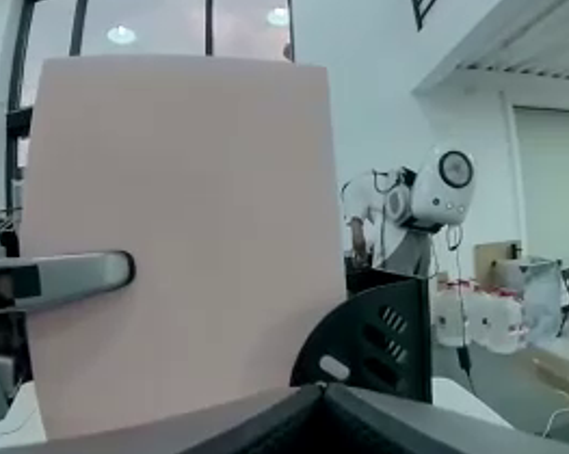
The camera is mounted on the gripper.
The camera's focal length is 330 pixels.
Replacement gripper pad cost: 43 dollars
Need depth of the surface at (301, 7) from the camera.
3.07m
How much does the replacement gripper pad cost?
The replacement gripper pad costs 43 dollars.
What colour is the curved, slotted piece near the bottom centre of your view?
The curved, slotted piece is black.
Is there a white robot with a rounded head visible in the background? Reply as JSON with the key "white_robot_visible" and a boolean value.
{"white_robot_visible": true}
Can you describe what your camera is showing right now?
A large, plain pale pinkish panel fills much of the left side, with a grey finger-like part in front of it, a black slotted piece beside it, and a white robot in a bright room with tall windows behind.
